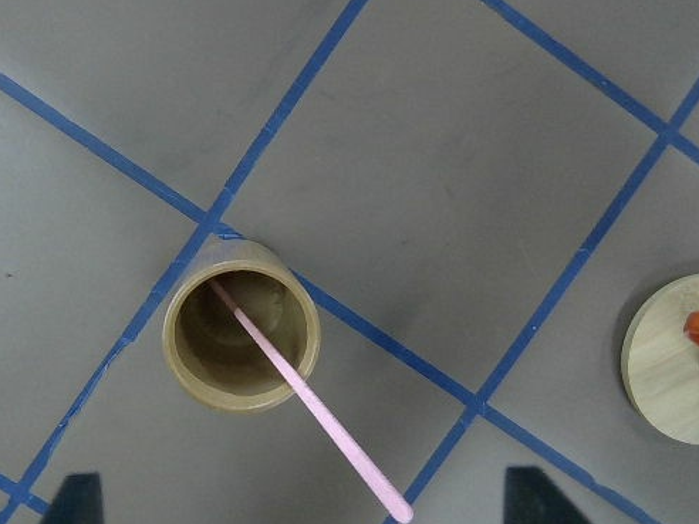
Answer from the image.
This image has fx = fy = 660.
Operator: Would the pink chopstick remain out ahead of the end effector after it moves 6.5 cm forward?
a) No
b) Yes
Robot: b
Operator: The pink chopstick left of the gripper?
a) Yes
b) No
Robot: b
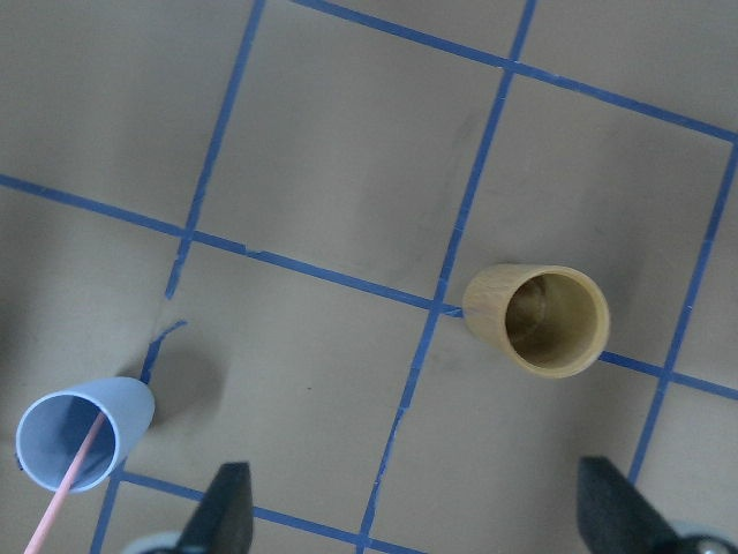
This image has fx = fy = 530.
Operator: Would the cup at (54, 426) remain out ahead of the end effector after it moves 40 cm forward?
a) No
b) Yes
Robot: a
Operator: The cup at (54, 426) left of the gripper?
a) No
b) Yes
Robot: b
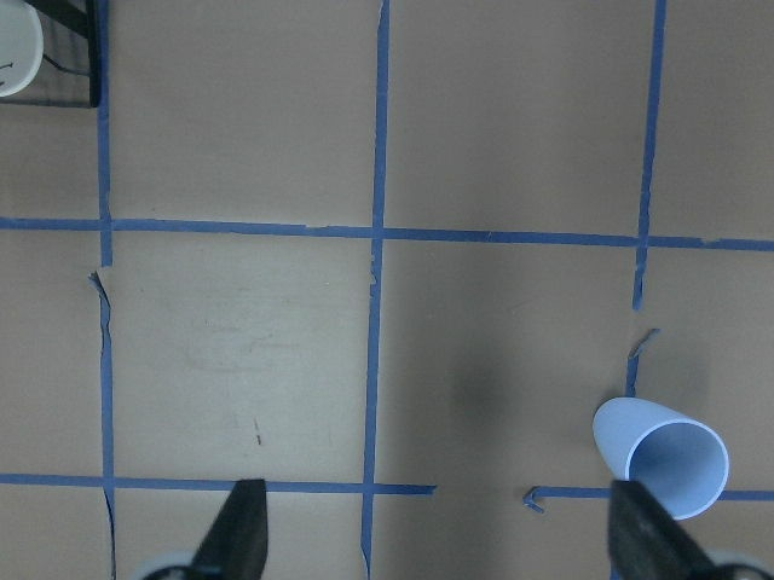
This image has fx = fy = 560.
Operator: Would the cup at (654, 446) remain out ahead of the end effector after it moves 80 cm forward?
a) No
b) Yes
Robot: a
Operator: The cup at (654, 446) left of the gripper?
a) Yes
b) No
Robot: b
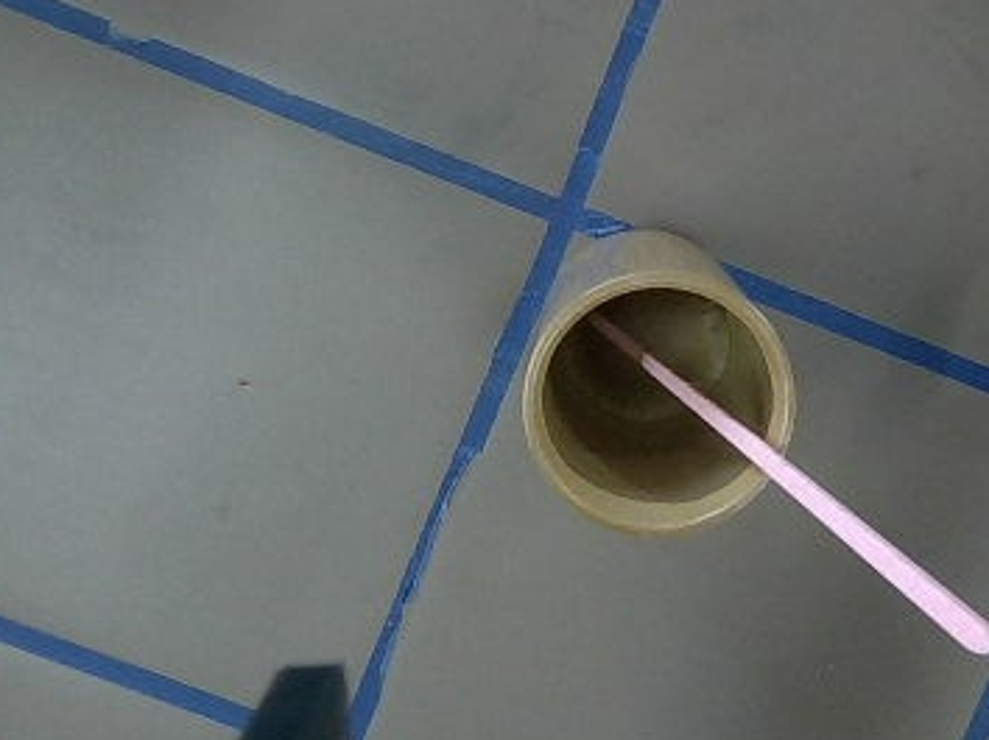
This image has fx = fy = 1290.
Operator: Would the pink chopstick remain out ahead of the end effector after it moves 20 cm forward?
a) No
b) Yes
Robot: a
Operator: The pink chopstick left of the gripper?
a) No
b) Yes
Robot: a
